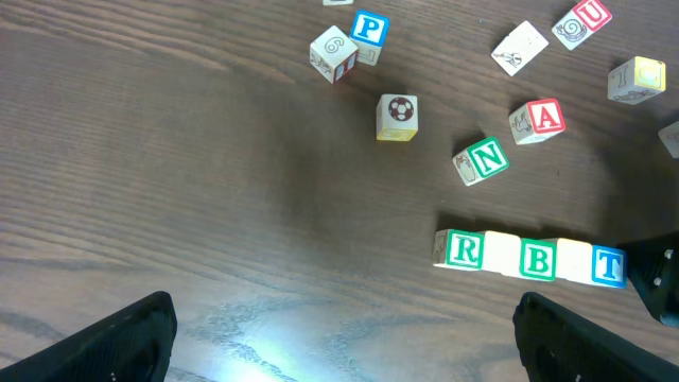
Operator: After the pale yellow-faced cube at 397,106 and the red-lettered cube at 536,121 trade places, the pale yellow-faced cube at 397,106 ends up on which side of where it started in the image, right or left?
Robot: Right.
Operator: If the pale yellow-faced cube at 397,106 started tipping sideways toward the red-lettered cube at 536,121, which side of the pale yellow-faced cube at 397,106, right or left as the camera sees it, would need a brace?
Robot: Right.
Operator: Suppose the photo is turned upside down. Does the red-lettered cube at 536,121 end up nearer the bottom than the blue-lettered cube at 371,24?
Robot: No.
